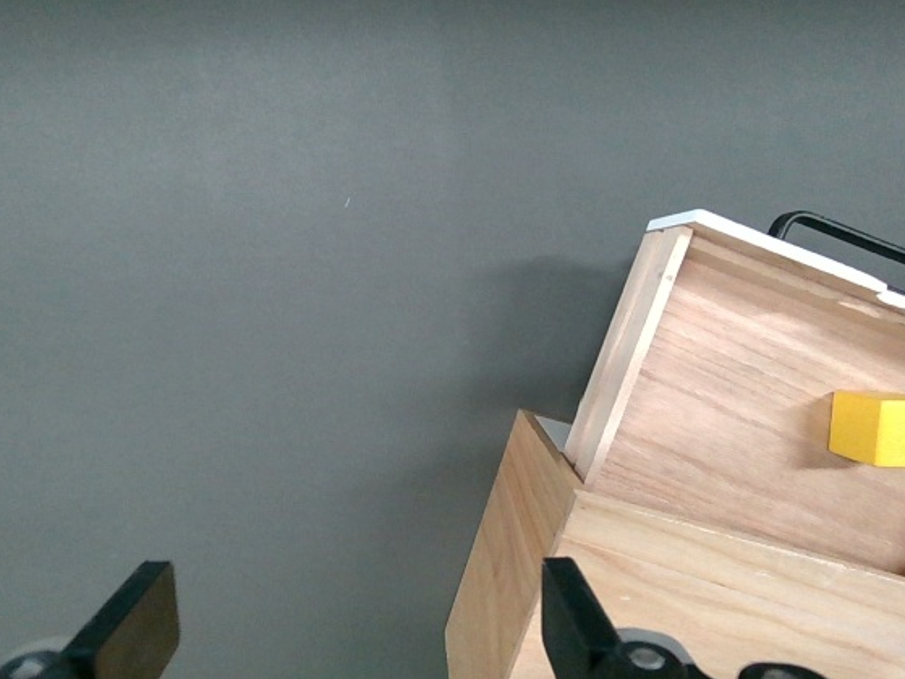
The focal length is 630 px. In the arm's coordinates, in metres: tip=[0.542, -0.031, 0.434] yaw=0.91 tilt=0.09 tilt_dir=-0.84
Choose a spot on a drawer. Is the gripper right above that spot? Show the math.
Drawer: pixel (739, 404)
Where the gripper would land: (398, 346)
Offset right in the picture ≈ 0.272 m
Offset up in the picture ≈ -0.034 m
Picture right, in the arm's axes = (cos(yaw), sin(yaw)) = (cos(0.91), sin(0.91)) = (0.614, 0.790)
Picture up, in the arm's axes = (-sin(yaw), cos(yaw)) = (-0.790, 0.614)
Move = offset right × picture right + offset up × picture up = 0.272 × (0.614, 0.790) + (-0.034) × (-0.790, 0.614) = (0.194, 0.194) m
Target = tip + move = (0.542, -0.031) + (0.194, 0.194) = (0.736, 0.163) m
Distance to move = √(0.194² + 0.194²) = 0.274 m
Lined up (within 0.02 m)? 0.274 ≥ 0.02, so no
